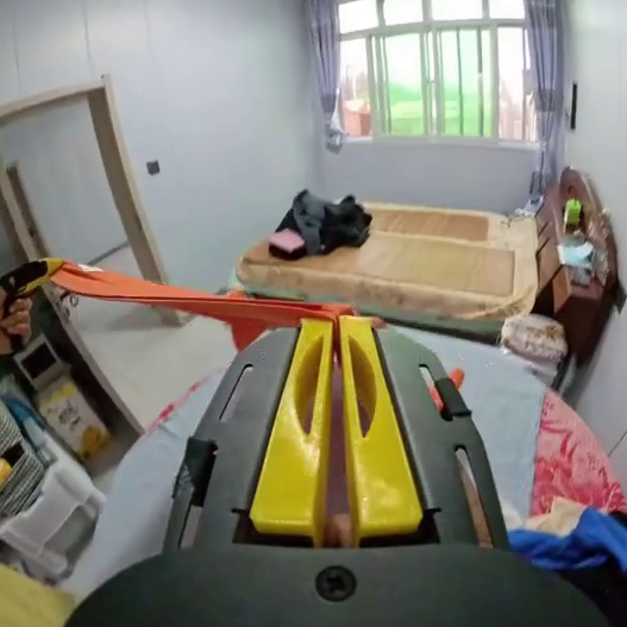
Estimate the real-world distance between the surface at [413, 38] and the surface at [438, 273].
approximately 3.43 meters
Would you say the surface at [484, 87] is behind the surface at [331, 177], depth-wise, from the camera's view? Return a boolean.
false
Ranking the surface at [438, 273] and the surface at [413, 38] by distance from the camera, which comes out farther?
the surface at [413, 38]
What's the depth of the surface at [276, 195] in this frame?
approximately 4.21 meters
How far does the surface at [306, 41] lie from the point of view of this shot?
approximately 3.88 meters
